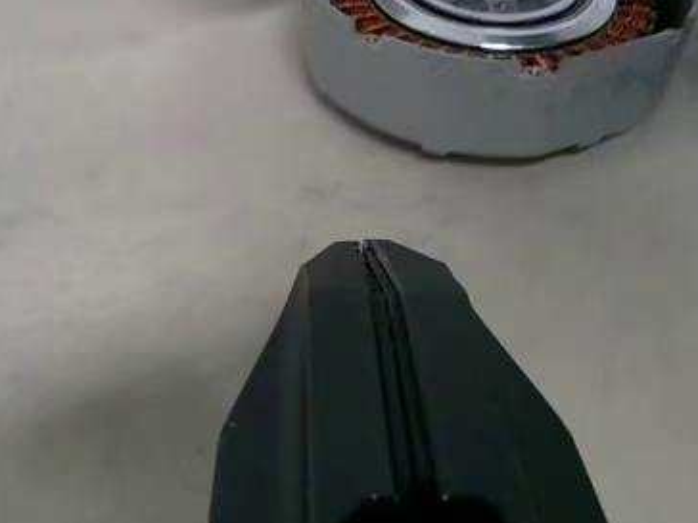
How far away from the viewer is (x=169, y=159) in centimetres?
16.5

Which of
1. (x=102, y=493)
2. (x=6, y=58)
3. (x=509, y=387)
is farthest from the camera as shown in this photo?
(x=6, y=58)

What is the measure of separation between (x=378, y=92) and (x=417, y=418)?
106 mm

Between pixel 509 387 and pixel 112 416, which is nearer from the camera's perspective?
pixel 509 387

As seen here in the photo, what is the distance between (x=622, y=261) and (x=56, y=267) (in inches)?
4.29

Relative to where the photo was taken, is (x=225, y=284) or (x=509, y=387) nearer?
(x=509, y=387)

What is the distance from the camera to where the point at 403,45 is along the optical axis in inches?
5.92

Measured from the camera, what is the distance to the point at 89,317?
5.33 inches

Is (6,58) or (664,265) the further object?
(6,58)

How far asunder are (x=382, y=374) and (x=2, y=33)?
179 millimetres

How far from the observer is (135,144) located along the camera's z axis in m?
0.168

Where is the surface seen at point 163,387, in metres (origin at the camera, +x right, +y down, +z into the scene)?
(-0.031, 0.021, 0.126)

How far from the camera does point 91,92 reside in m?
0.181

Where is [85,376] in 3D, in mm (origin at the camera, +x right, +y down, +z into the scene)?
(-45, 20, 127)

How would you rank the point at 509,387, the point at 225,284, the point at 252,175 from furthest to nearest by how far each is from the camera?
the point at 252,175
the point at 225,284
the point at 509,387

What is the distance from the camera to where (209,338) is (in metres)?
0.133

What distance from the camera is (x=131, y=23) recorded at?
20.4 centimetres

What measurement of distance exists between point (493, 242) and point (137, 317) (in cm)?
7.0

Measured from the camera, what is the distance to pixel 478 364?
0.239 feet

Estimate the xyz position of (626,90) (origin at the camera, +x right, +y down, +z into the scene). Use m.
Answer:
(0.058, -0.036, 0.159)

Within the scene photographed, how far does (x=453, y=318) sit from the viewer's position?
7.8 cm

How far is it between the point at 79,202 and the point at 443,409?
11.2 cm

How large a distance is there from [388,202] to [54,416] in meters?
0.077
